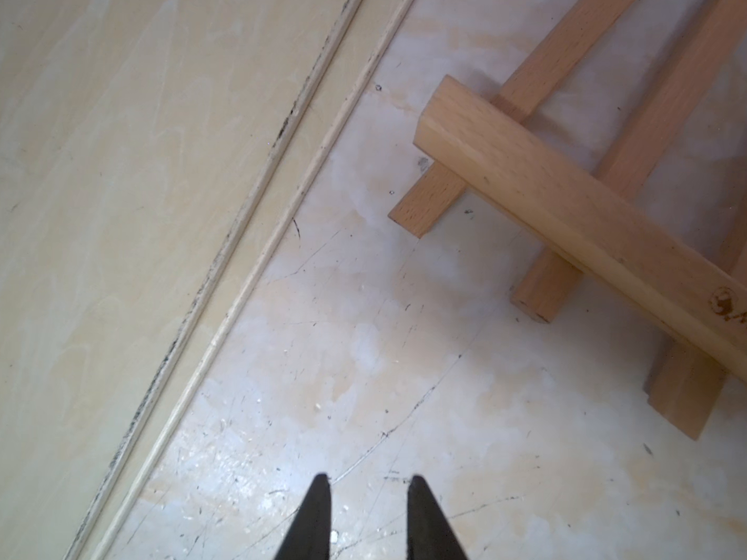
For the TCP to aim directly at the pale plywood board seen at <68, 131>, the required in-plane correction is 5.8 inches to the left and 3.1 inches up.
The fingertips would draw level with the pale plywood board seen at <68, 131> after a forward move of 5.0 inches.
